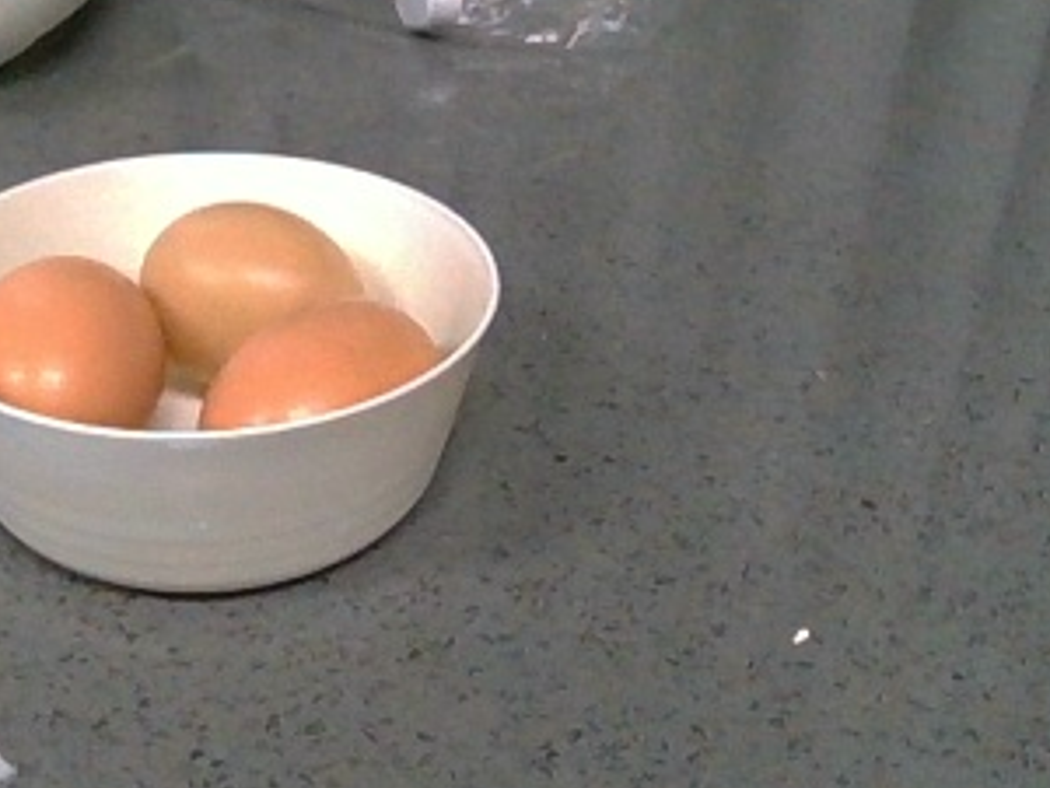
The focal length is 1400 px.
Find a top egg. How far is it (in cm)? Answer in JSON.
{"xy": [239, 267], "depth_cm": 29.4}
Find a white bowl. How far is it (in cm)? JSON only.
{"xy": [169, 506], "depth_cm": 24.2}
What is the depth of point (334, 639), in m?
0.258
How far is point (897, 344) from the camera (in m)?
0.355
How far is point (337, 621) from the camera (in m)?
0.262
